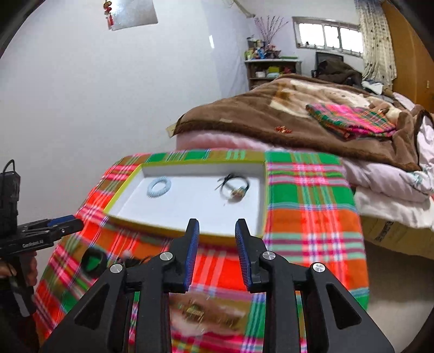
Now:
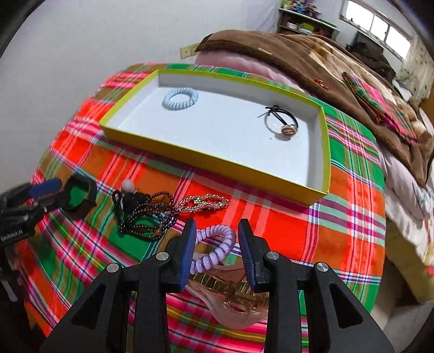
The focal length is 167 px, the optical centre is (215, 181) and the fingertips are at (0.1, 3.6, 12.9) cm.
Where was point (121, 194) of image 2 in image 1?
[122, 259]
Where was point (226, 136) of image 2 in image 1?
[191, 211]
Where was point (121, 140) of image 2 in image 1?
[121, 223]
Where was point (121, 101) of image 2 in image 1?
[118, 192]
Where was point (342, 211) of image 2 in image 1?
[297, 243]
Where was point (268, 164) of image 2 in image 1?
[221, 226]
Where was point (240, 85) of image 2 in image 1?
[201, 166]
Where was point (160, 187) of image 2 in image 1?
[149, 253]
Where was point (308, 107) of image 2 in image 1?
[255, 166]
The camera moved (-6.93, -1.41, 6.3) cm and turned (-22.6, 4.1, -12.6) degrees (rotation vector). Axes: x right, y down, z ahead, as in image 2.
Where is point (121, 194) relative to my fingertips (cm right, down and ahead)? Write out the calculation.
Same point in image 1: (122, 259)
Lens distortion: too large to triangulate
Depth by eye ≈ 14.4 cm
Right of the camera ≈ -9.2 cm
Down from the camera ≈ 1.2 cm
Offset = (right, down, depth) − fingertips = (-9.2, 1.2, 14.4) − (0.1, 3.6, 12.9) = (-9.3, -2.4, 1.5) cm
Is that point where the fingertips would close? no
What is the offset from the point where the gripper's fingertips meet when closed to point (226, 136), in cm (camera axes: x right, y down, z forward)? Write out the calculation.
Same point in image 1: (191, 211)
Lens distortion: small
Without the rotation = (191, 211) rotated by (22.6, -4.1, 12.6) degrees = (179, 137)
Shift in x = 179 − 226 = -47 px
Pixels from centre = 179 − 215 = -36 px
Depth = (focal length × move right − pixels from centre × move ahead) ÷ shift = (167 × (-6.93) − (-36) × 6.3) ÷ (-47) = (-1157.31 − (-226.8)) ÷ (-47) = -930.51 ÷ (-47) = 19.8 cm
Right of the camera = (x − centre x) × depth ÷ focal length = (226 − 215) × 19.8 ÷ 167 = 1.3 cm
Down from the camera = (y − centre y) × depth ÷ focal length = (136 − 181) × 19.8 ÷ 167 = -5.3 cm
Offset = (right, down, depth) − fingertips = (1.3, -5.3, 19.8) − (0.1, 3.6, 12.9) = (1.2, -8.9, 6.9) cm
Is that point where the fingertips would close? no
